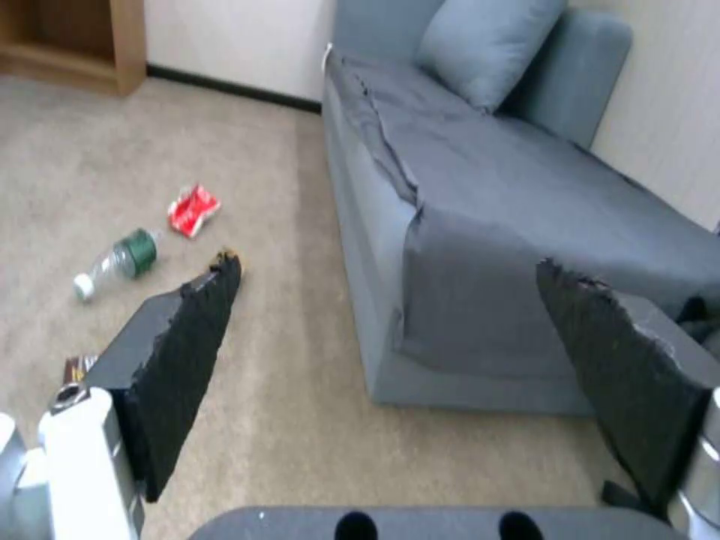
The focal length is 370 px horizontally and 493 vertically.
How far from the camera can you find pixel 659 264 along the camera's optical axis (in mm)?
605

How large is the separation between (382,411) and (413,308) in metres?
0.223

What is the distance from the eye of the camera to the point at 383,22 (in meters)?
1.614

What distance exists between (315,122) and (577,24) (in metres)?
1.105

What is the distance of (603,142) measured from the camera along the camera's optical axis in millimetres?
1134

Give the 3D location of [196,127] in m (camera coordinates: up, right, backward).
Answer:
(0.415, -0.634, -1.396)

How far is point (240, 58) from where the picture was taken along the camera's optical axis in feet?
5.654

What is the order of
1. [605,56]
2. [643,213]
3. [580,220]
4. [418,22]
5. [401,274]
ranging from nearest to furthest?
1. [401,274]
2. [580,220]
3. [643,213]
4. [605,56]
5. [418,22]

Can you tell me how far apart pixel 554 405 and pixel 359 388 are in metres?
0.377

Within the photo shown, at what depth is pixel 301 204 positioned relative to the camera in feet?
3.826

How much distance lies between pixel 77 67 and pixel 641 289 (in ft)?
5.949

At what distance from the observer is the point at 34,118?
1144 mm

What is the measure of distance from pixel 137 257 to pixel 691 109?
131.5 centimetres

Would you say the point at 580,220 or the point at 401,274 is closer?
the point at 401,274

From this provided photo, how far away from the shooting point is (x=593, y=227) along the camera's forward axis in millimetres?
639

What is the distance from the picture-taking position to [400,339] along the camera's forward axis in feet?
1.784

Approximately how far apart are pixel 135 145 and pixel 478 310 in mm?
1166

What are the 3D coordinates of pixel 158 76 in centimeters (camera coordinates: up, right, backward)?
(68.4, -94.7, -168.7)

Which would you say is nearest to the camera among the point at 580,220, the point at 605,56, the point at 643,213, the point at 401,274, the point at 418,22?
the point at 401,274

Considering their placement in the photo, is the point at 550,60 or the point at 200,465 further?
the point at 550,60

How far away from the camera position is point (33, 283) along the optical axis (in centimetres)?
68.3

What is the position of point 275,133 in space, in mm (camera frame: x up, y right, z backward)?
(441, -365, -1545)

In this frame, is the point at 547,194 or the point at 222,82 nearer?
the point at 547,194
